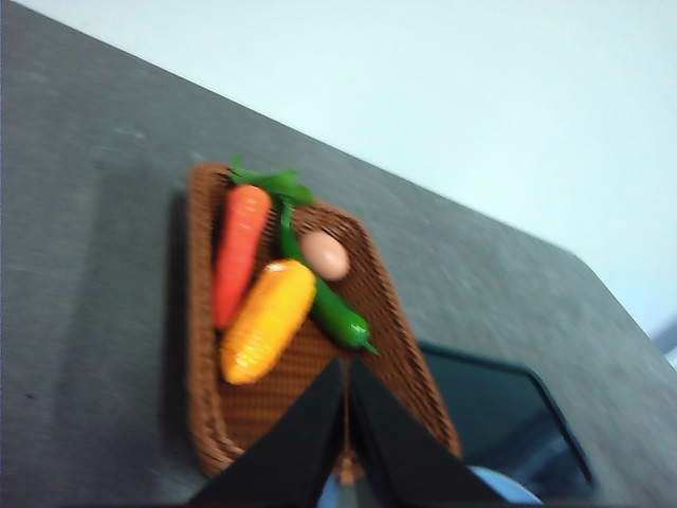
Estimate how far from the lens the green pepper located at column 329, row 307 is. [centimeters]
43.0 centimeters.
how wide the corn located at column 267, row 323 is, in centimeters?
4.7 centimeters.
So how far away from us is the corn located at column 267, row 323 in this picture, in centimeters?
34.3 centimeters.
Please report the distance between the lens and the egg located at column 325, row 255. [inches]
18.6 inches.
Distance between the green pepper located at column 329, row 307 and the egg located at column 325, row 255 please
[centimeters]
6.4 centimeters.
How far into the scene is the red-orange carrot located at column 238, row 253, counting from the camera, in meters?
0.396 meters.
